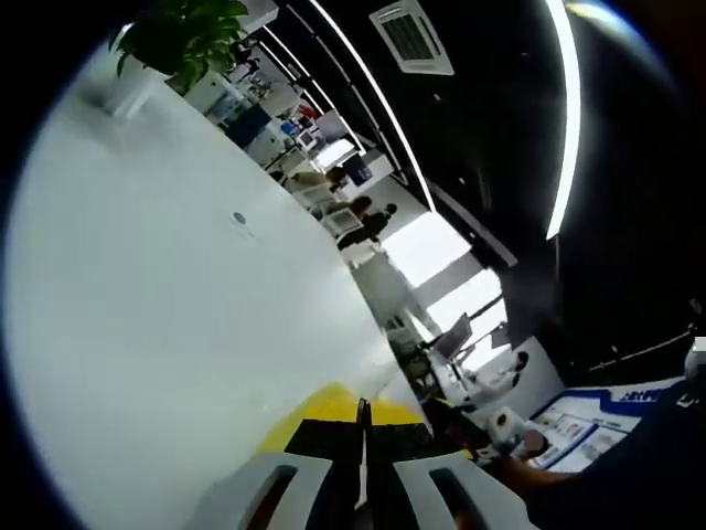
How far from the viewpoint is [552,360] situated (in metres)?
3.29

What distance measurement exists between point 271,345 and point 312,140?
342.3cm

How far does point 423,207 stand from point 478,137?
348.2 centimetres

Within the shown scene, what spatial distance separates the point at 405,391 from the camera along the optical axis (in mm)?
744

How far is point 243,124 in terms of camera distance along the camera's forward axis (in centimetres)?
179.5

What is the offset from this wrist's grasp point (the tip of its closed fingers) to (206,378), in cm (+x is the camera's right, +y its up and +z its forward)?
(-16.9, -4.7, 7.3)

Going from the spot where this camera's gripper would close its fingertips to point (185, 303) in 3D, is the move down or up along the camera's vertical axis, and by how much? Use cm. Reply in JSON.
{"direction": "up", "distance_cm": 3.2}

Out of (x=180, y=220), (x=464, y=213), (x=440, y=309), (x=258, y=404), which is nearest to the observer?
(x=258, y=404)

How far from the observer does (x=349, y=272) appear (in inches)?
44.46

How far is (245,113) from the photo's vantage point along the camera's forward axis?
1.71 m

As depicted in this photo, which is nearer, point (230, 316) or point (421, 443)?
point (421, 443)

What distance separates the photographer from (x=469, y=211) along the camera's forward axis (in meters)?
4.30

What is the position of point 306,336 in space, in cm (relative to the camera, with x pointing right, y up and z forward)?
(-11.6, -9.5, 44.6)

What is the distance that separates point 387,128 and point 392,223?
98.13 inches

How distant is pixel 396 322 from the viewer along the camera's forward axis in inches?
96.55

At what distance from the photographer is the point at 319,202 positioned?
264.1cm

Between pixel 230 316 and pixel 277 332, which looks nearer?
pixel 230 316

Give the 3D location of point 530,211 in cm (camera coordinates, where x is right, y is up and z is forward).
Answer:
(230.8, 107.0, 253.6)

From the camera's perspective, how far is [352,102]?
4.58 metres

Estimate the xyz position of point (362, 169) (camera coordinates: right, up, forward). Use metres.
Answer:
(-0.037, 1.910, 3.429)

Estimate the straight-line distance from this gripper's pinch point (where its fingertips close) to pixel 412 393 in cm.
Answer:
76.6

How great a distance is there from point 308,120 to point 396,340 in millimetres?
7061

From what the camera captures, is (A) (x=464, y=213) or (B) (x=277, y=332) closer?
(B) (x=277, y=332)

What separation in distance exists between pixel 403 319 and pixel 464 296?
2990 millimetres

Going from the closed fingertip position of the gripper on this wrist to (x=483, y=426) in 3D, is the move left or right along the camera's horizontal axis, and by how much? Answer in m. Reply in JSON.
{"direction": "right", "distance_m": 0.231}

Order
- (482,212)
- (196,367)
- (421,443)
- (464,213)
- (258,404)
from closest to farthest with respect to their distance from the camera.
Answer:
(421,443) < (196,367) < (258,404) < (482,212) < (464,213)

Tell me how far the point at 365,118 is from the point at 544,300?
20.181 ft
